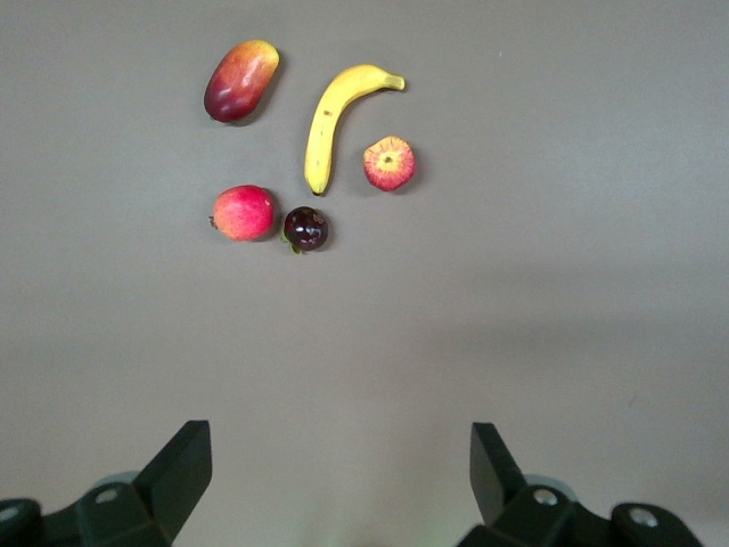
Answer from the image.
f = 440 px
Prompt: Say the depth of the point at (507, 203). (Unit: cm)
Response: 61.6cm.

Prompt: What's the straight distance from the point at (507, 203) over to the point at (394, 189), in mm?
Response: 159mm.

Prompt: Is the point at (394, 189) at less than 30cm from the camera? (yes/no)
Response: No.

